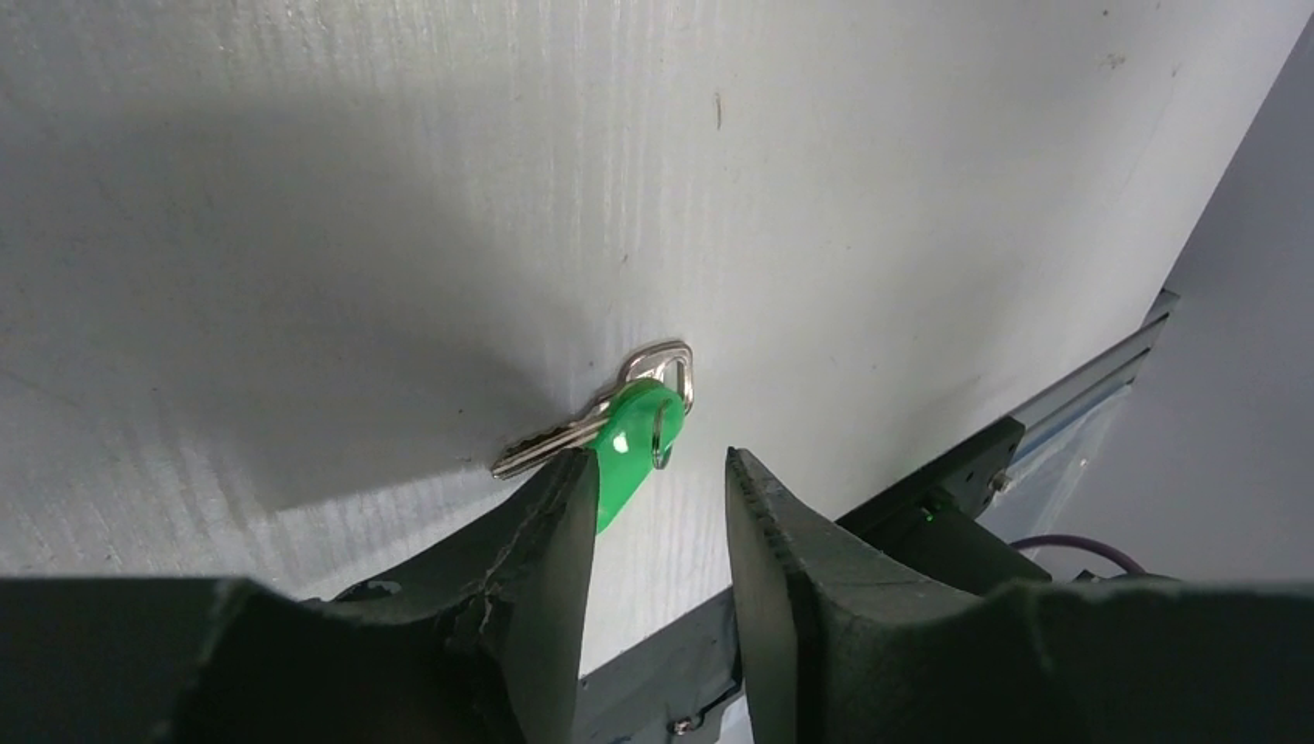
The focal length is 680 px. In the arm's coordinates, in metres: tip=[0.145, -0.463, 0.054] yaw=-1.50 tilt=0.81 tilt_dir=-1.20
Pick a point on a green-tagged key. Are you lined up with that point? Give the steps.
Green-tagged key: pixel (634, 434)
Where the gripper would land if it went straight down: (620, 431)
Gap right in the picture: about 0.004 m
Gap up in the picture: about -0.003 m
Picture right, in the arm's axes = (cos(yaw), sin(yaw)) = (cos(-1.50), sin(-1.50)) = (0.071, -0.997)
Picture up, in the arm's axes = (-sin(yaw), cos(yaw)) = (0.997, 0.071)
Move = gap right * picture right + gap up * picture up = 0.004 * (0.071, -0.997) + (-0.003) * (0.997, 0.071) = (-0.003, -0.004) m
New position = tip + move = (0.145, -0.463) + (-0.003, -0.004) = (0.142, -0.467) m
Distance to move = sqrt((-0.003)^2 + (-0.004)^2) = 0.005 m
Lined up (within 0.02 m)? 0.005 < 0.02, so yes
